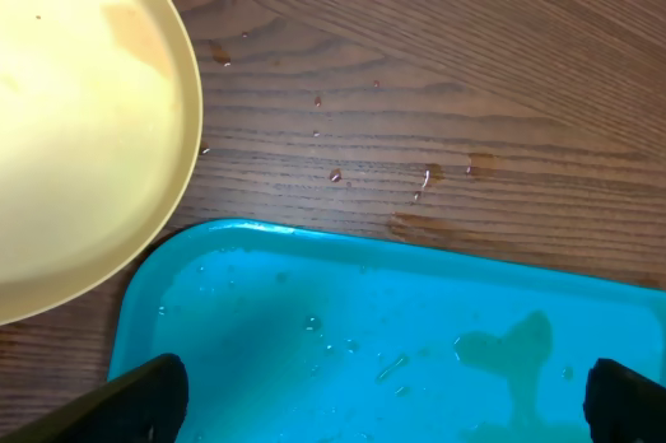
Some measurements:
Could you work out how far sideways the hand must move to line up with the pale yellow-green plate at 54,141?
(a) 14.5 cm to the right
(b) 14.5 cm to the left
Answer: b
Is moving up or moving down in the wrist cam view what aims the gripper at the pale yellow-green plate at 54,141?
(a) up
(b) down
Answer: a
